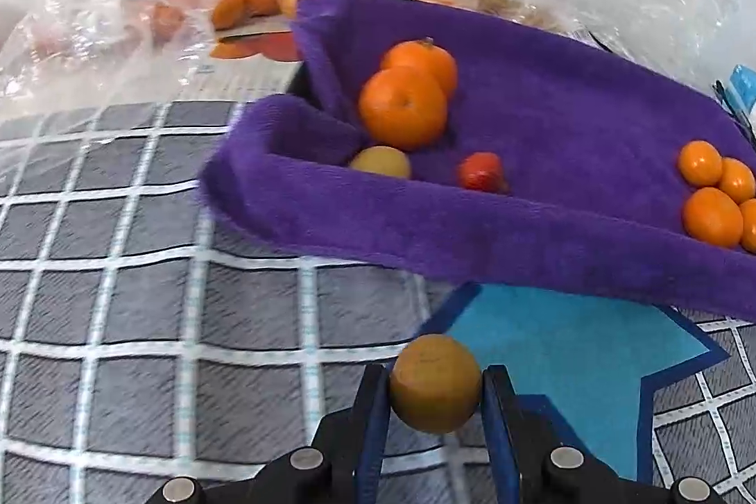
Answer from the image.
In a coordinate system for this image where y increases upward, would the red fruit at 481,170 get a higher y value than the brownish fruit at 435,374?
Yes

Where would you grab the purple towel at 589,132, its left or right side, to pull it in toward the middle of the image?
Left

If you ran a tape measure from the lens to each object, which of the red fruit at 481,170 or the brownish fruit at 435,374 would give the smaller reading?
The brownish fruit

